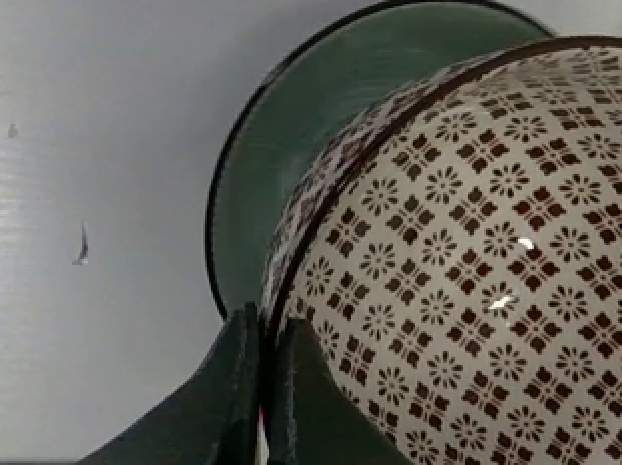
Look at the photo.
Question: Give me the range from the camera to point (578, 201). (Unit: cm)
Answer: Maybe 18.8 cm.

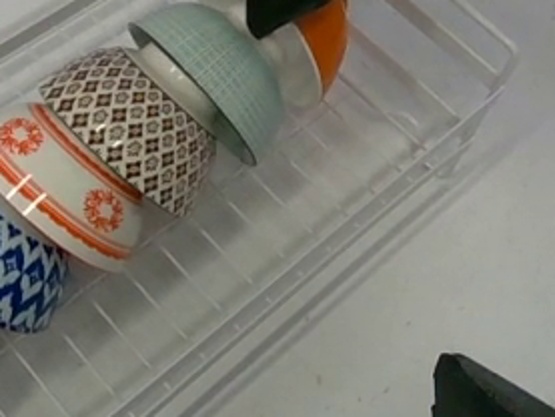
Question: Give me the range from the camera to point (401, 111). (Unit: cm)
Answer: Maybe 60.9 cm.

